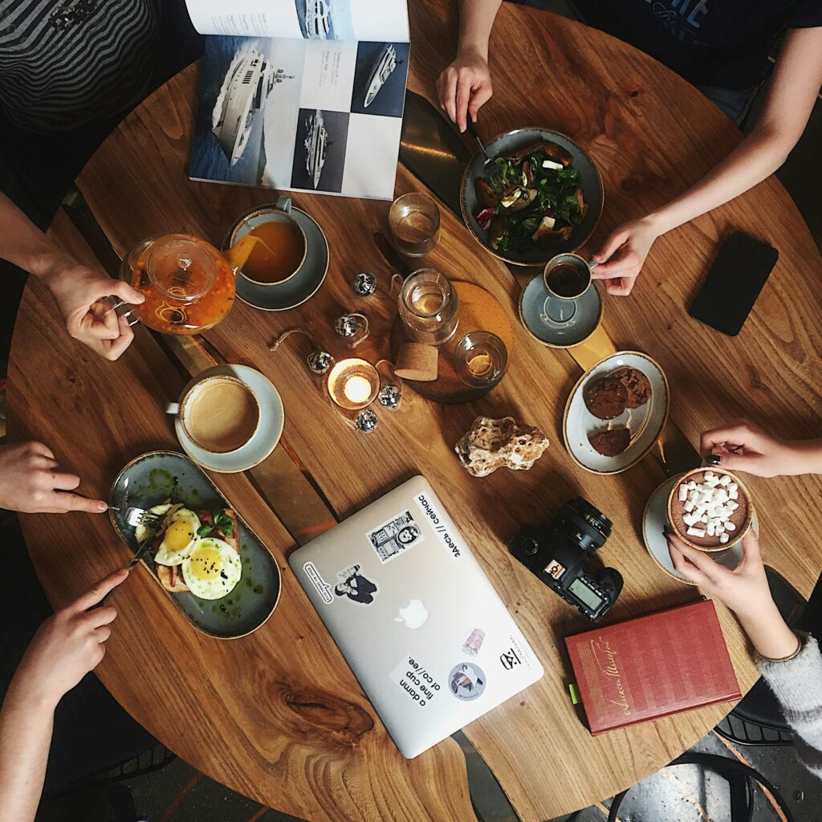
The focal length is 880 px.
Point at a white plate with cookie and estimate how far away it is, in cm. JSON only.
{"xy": [616, 412], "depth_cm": 118.0}
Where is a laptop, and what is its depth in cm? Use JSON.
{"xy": [414, 617], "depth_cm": 117.4}
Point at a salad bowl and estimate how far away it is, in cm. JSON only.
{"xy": [534, 212], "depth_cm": 119.0}
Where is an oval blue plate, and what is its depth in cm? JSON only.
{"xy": [199, 495], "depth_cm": 120.7}
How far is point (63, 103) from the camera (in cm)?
136.7
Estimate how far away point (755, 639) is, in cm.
116.9
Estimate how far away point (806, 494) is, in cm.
118.6
